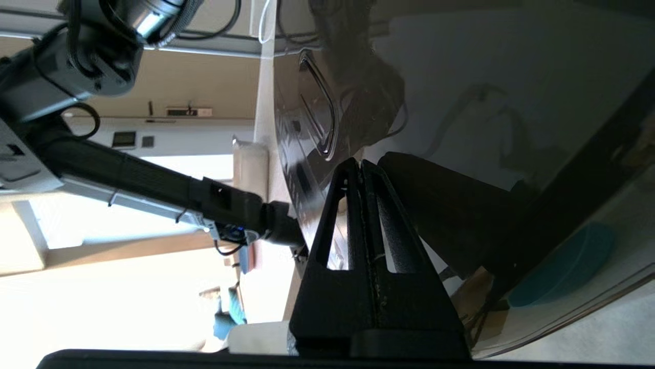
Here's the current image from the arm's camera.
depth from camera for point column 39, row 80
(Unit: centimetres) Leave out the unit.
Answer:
35.2
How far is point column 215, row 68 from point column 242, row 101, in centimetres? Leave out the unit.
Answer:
27.4
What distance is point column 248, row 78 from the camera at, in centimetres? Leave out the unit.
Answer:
221.5
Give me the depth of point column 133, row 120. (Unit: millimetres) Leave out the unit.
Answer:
2176
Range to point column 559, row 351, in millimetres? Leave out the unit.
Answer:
259
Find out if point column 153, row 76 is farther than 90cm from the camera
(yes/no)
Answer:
yes
